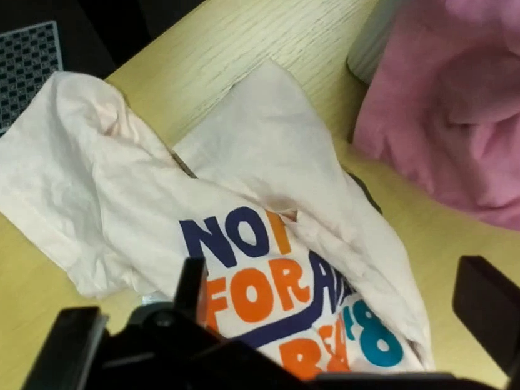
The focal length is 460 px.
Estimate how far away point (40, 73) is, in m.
1.07
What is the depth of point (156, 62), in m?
0.38
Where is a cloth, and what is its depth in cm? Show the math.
Pixel: (81, 177)
Edges: (18, 118), (409, 266)
Size in the image = sqrt((409 - 18)^2 + (266 - 118)^2) = 418 px
Actual size: about 32.4 cm
Distance from the camera = focal length * actual size / size in the image = 460 * 32.4 / 418 = 35.7 cm
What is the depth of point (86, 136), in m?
0.34
